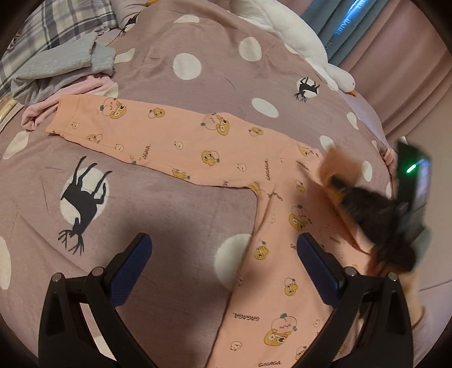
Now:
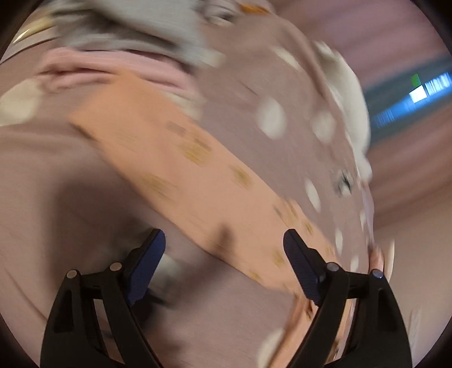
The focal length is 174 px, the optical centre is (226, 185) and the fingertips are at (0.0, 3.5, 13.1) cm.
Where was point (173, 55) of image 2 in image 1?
[90, 72]
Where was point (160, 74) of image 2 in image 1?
[86, 86]
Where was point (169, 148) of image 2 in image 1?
[98, 119]
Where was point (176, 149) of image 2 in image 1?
[102, 117]
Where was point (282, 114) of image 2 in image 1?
[197, 59]
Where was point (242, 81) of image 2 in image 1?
[152, 57]
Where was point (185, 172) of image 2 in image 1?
[109, 126]
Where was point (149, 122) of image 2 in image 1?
[85, 112]
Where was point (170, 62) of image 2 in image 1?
[92, 77]
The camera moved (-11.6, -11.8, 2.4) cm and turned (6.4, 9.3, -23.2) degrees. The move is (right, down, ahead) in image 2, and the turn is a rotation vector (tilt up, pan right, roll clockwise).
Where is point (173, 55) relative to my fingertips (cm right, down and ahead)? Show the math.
Match in image 1: (90, 72)
Lens distortion: too large to triangulate
Depth: about 14.9 cm
Right of the camera: about -6.1 cm
Down from the camera: about -14.7 cm
Offset = (right, down, depth) - fingertips = (-6.1, -14.7, 14.9) - (0.0, 3.5, 13.1) = (-6.1, -18.2, 1.8) cm
Between the fingers? no
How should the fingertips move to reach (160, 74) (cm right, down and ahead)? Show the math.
Match in image 1: (86, 86)
Lens distortion: too large to triangulate
Depth: about 15.2 cm
Right of the camera: about -7.2 cm
Down from the camera: about -12.1 cm
Offset = (right, down, depth) - fingertips = (-7.2, -12.1, 15.2) - (0.0, 3.5, 13.1) = (-7.2, -15.6, 2.1) cm
Between the fingers? no
